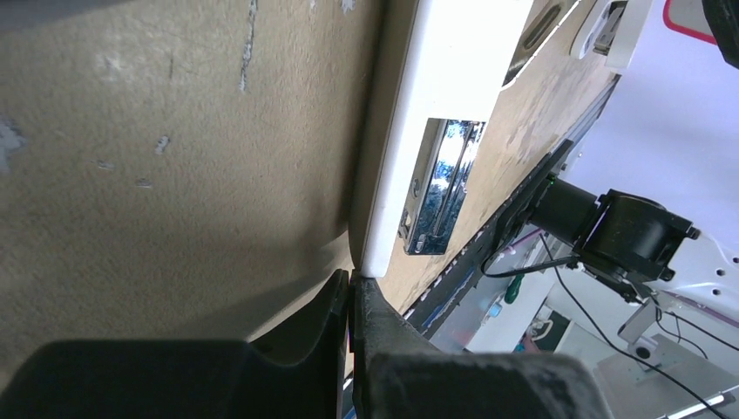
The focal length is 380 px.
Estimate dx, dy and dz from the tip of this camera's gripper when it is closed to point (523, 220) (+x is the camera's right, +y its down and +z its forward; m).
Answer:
(0.176, -0.017, 0.276)

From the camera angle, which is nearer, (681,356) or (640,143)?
(640,143)

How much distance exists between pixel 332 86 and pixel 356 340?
0.064 m

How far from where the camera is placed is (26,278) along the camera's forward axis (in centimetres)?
6.3

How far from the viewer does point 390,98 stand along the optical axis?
0.335ft

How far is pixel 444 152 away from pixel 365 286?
0.050m

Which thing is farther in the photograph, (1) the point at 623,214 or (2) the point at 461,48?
(1) the point at 623,214

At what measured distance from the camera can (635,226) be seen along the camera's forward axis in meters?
0.373

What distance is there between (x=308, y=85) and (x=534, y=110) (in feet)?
0.806

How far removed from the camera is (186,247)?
87 mm

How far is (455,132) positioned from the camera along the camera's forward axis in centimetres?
11.9

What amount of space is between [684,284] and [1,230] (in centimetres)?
46.4

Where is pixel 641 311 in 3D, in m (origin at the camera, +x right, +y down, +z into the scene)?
(0.553, 0.203, 0.768)

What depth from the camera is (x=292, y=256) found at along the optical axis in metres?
0.125

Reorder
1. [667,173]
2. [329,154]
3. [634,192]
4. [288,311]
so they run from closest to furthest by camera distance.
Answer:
[329,154] → [288,311] → [667,173] → [634,192]

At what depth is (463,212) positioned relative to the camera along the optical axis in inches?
10.77

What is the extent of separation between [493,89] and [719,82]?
2.019 feet

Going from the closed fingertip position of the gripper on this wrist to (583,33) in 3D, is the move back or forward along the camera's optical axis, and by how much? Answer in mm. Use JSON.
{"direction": "forward", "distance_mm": 123}

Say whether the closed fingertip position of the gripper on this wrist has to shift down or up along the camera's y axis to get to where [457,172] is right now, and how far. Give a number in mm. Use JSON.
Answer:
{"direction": "up", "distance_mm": 39}

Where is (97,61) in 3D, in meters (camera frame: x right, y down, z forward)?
(-0.042, -0.023, 0.056)

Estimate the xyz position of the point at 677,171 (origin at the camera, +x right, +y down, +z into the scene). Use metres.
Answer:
(0.490, -0.067, 0.600)

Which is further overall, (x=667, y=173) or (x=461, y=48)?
(x=667, y=173)

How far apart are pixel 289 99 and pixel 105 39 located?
4.0cm

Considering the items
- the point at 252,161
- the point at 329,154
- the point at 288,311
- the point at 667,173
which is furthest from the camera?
the point at 667,173

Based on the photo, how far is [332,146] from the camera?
4.40 inches

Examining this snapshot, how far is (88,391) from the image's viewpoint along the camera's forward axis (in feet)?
0.100

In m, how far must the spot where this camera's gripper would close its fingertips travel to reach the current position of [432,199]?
0.043
